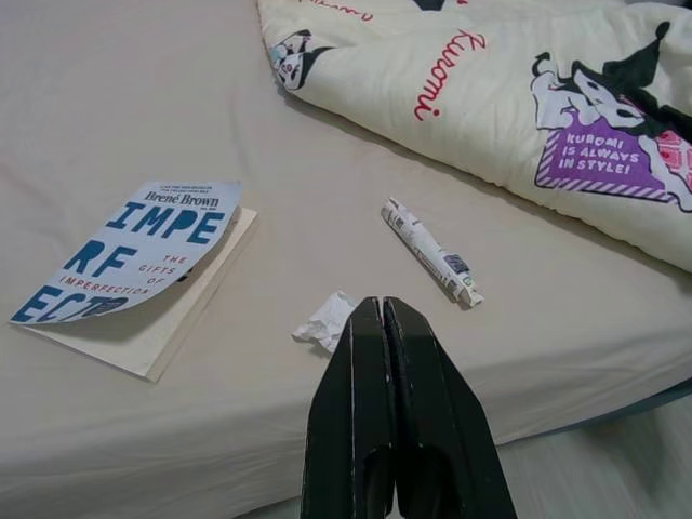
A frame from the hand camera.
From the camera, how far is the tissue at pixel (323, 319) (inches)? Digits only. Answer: 16.2
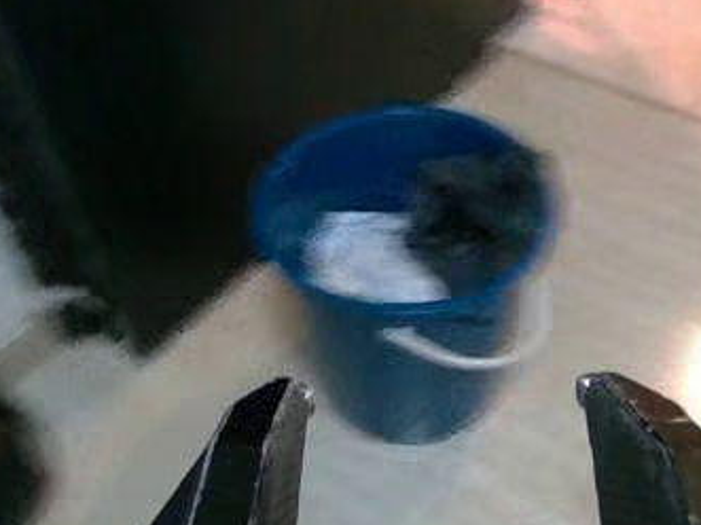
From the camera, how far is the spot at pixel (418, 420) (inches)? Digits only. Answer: 35.5
